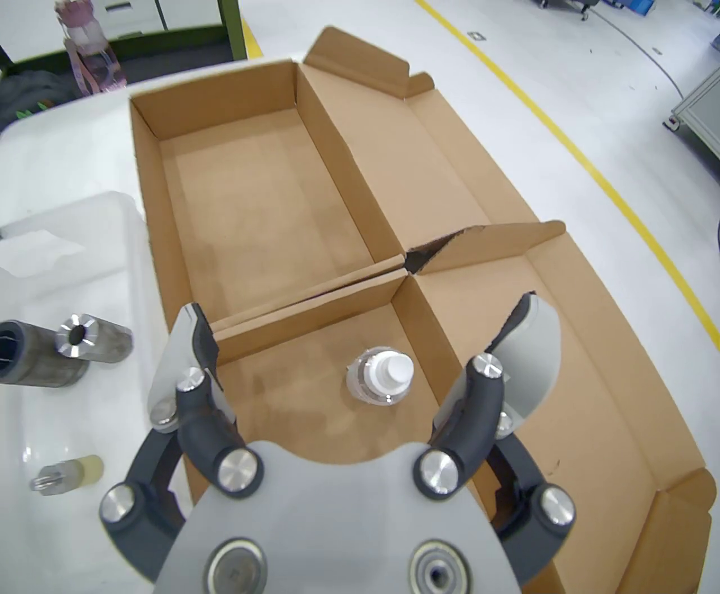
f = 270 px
Of the two, the box floor at column 292, row 393 and the white cap at column 381, row 379, the one nearest the camera is the white cap.
The image puts the bare floor at column 254, row 214 at a depth of 0.328 m.
The image puts pixel column 329, row 46 at a depth of 0.344 m.
From the lens, pixel column 80, row 332 is about 0.224 m away.
